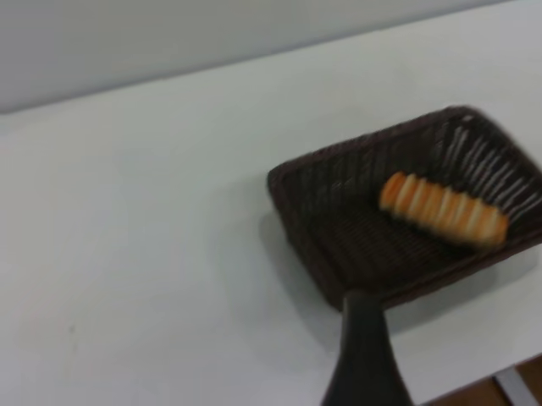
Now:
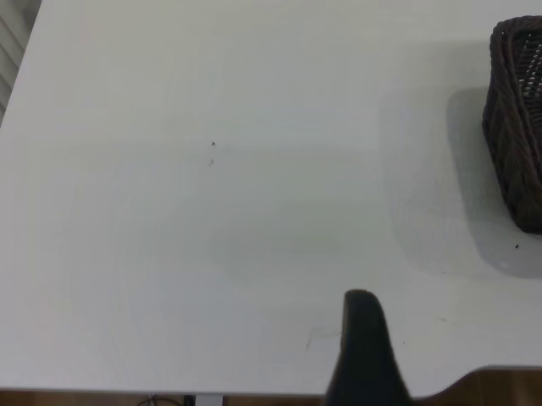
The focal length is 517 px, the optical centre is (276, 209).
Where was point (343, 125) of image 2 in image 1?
[181, 273]
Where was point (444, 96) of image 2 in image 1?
[253, 223]
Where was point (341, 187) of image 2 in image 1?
[195, 327]
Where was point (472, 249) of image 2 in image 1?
[311, 342]
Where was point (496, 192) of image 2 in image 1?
[314, 288]
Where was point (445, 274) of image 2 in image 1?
[297, 371]
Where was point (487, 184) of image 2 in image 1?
[305, 284]
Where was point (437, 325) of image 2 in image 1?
out of view
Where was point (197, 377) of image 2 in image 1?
out of view
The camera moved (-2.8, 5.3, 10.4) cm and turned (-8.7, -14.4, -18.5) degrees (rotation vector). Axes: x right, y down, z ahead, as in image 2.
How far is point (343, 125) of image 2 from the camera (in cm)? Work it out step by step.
In image 1: (181, 273)
Lens distortion: small
Without the rotation = (181, 273) rotated by (8.7, 14.4, 18.5) degrees = (308, 183)
Disparity in y = 183 − 125 = 58 px
Pixels from centre = 183 − 209 = -26 px
Depth = (focal length × move down − pixels from centre × move ahead) ÷ disparity = (517 × 5.3 − (-26) × 10.4) ÷ 58 = (2740.1 − (-270.4)) ÷ 58 = 3010.5 ÷ 58 = 51.9 cm
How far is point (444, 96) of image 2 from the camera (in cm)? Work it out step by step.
In image 1: (253, 223)
Lens distortion: small
Without the rotation = (253, 223) rotated by (8.7, 14.4, 18.5) degrees = (392, 158)
Disparity in y = 158 − 96 = 62 px
Pixels from centre = 158 − 209 = -51 px
Depth = (focal length × move down − pixels from centre × move ahead) ÷ disparity = (517 × 5.3 − (-51) × 10.4) ÷ 62 = (2740.1 − (-530.4)) ÷ 62 = 3270.5 ÷ 62 = 52.8 cm
